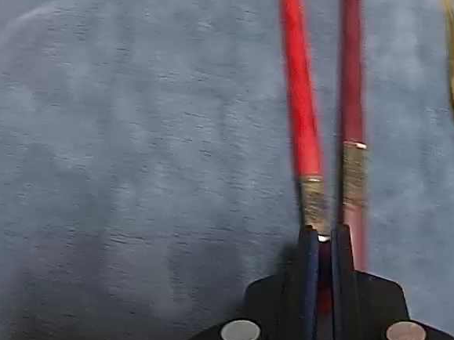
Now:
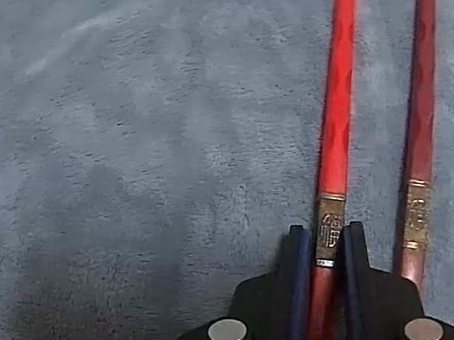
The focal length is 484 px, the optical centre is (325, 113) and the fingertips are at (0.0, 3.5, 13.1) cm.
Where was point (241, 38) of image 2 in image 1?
[168, 26]
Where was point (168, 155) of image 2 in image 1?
[97, 134]
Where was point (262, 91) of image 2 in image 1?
[185, 74]
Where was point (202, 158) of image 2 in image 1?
[127, 137]
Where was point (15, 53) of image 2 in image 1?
out of view
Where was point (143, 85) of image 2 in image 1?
[76, 70]
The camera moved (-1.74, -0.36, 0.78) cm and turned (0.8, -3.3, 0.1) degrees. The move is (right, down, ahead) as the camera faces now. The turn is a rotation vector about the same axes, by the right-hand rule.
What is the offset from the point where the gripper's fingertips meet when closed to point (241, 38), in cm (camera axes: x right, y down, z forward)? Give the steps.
In image 1: (168, 26)
Lens distortion: too large to triangulate
Depth by eye ≈ 15.1 cm
Right of the camera = (x − centre x) × depth ÷ focal length = (241 − 325) × 15.1 ÷ 484 = -2.6 cm
Down from the camera = (y − centre y) × depth ÷ focal length = (38 − 113) × 15.1 ÷ 484 = -2.3 cm
Offset = (right, down, depth) − fingertips = (-2.6, -2.3, 15.1) − (0.0, 3.5, 13.1) = (-2.6, -5.8, 2.0) cm
Between the fingers? no
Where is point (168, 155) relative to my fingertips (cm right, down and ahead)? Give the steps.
In image 1: (97, 134)
Lens distortion: too large to triangulate
Depth by eye ≈ 13.0 cm
Right of the camera ≈ -4.4 cm
Down from the camera ≈ 1.2 cm
Offset = (right, down, depth) − fingertips = (-4.4, 1.2, 13.0) − (0.0, 3.5, 13.1) = (-4.4, -2.3, -0.1) cm
Between the fingers? no
